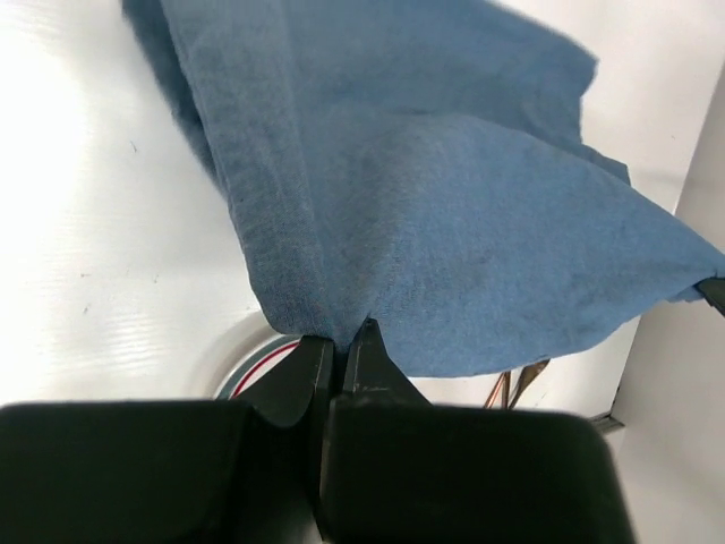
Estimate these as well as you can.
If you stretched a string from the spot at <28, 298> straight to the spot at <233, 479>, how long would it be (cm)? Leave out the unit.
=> 33.8
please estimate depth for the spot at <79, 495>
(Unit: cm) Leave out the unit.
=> 3.0
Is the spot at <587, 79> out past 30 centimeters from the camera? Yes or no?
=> Yes
